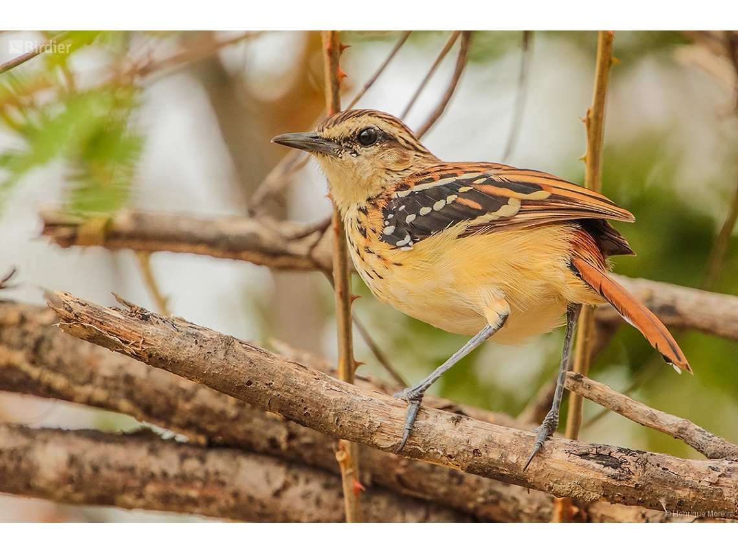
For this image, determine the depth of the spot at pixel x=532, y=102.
Its depth is about 15.7 inches.
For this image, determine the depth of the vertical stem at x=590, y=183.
Its depth is about 13.4 inches.
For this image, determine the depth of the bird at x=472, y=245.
Its depth is about 12.4 inches.
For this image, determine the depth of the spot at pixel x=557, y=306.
Its depth is about 12.5 inches.
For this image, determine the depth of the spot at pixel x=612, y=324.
Its depth is about 15.5 inches.
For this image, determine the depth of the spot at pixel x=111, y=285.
Its depth is about 16.0 inches.
